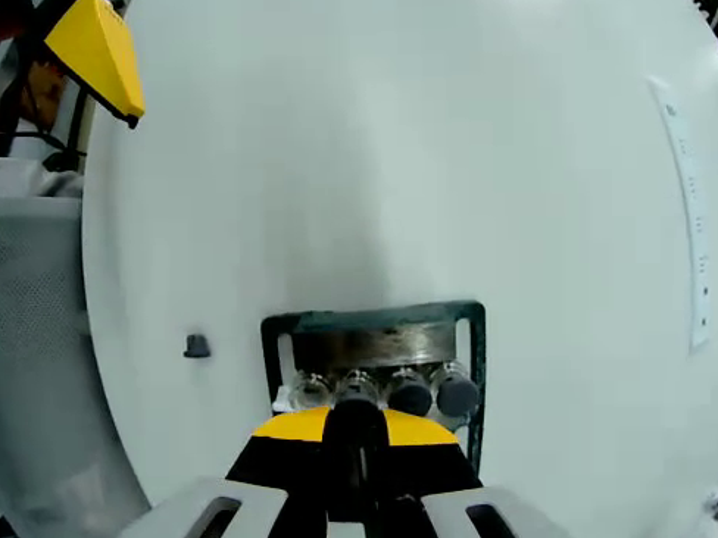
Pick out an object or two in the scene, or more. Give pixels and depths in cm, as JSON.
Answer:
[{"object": "small black rubber stopper", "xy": [197, 347], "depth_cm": 18.0}, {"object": "dark grey metal vise", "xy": [370, 327], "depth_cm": 14.3}]

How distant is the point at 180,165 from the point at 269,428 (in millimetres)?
190

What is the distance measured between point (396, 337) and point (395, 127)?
130mm

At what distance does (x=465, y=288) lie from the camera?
0.607ft

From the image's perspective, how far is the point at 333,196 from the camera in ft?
0.61

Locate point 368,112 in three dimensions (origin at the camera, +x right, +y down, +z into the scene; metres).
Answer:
(0.007, -0.102, 0.185)

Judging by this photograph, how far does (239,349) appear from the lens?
0.619ft

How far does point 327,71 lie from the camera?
0.608ft

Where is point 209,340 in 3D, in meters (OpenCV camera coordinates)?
(-0.100, 0.049, 0.189)

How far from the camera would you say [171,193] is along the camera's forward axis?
0.19 meters

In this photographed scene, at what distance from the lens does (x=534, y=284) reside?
18.4 centimetres

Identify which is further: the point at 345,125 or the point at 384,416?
the point at 345,125

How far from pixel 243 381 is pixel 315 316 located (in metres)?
0.07

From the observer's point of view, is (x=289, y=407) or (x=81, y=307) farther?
(x=81, y=307)

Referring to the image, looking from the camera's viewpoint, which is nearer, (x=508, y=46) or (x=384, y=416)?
(x=384, y=416)

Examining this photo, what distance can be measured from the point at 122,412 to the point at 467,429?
27.8 cm

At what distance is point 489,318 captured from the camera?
0.606 feet

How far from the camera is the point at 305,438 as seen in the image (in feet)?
0.28
